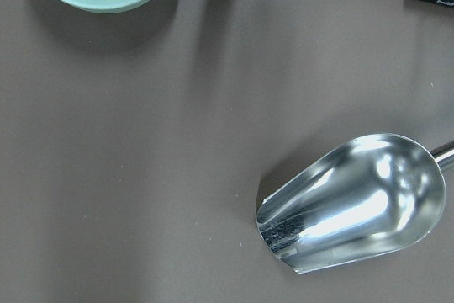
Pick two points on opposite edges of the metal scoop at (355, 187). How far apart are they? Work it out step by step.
Physical size ≈ 9.6 cm
Edges: (345, 143), (373, 256)
Size in the image = √((373 − 345)² + (256 − 143)²) = 116 px
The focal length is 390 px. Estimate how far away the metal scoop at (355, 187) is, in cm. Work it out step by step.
Depth = focal length × physical size / size in the image = 390 × 9.6 / 116 = 32.3 cm
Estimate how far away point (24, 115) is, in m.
0.345
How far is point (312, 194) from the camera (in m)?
0.327
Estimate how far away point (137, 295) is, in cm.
34.4
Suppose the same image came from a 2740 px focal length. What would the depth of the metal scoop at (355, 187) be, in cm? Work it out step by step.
Depth = focal length × physical size / size in the image = 2740 × 9.6 / 116 = 226.8 cm
